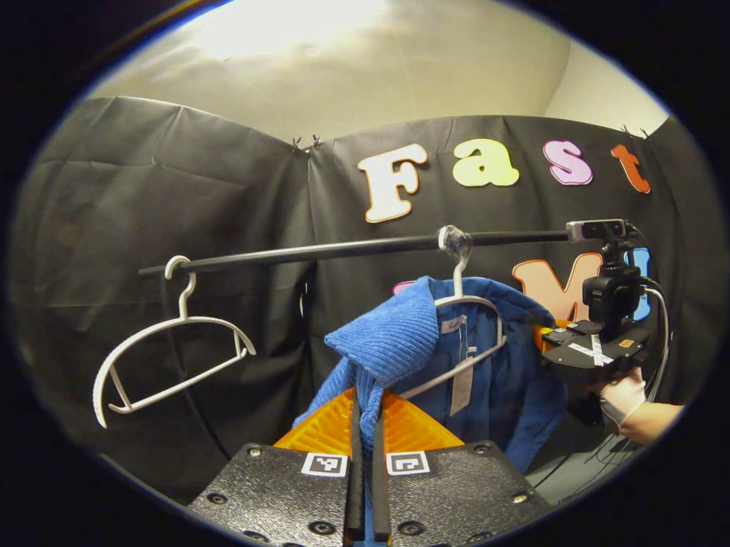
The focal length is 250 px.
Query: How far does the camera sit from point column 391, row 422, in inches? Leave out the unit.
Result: 3.8
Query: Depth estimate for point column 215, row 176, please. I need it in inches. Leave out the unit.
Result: 21.9
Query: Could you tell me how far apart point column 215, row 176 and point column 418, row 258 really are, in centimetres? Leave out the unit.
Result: 68.9
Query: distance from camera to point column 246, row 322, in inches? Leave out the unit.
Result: 24.8
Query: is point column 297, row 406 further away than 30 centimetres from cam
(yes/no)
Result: Yes
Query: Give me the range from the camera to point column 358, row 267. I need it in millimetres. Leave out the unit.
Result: 834
